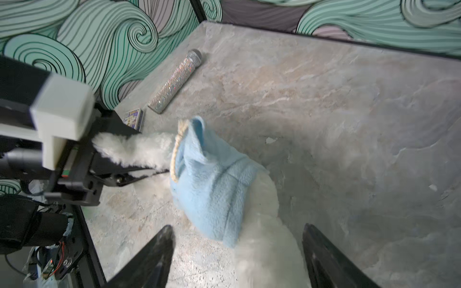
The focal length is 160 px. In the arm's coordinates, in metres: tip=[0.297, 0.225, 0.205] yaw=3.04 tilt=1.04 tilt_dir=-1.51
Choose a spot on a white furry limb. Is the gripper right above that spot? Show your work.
White furry limb: pixel (269, 260)
Spot straight below the gripper: (252, 238)
Gap right in the picture ≈ 0.013 m
Gap up in the picture ≈ -0.015 m
Picture right, in the arm's axes = (cos(yaw), sin(yaw)) = (cos(3.04), sin(3.04)) = (-0.995, 0.101)
Picture up, in the arm's axes = (-sin(yaw), cos(yaw)) = (-0.101, -0.995)
Move = gap right × picture right + gap up × picture up = 0.013 × (-0.995, 0.101) + (-0.015) × (-0.101, -0.995) = (-0.011, 0.016) m
Goal = tip + move = (0.297, 0.225) + (-0.011, 0.016) = (0.286, 0.241) m
Length of the move = √((-0.011)² + 0.016²) = 0.019 m
Lined up (within 0.02 m)? 0.019 < 0.02, so yes
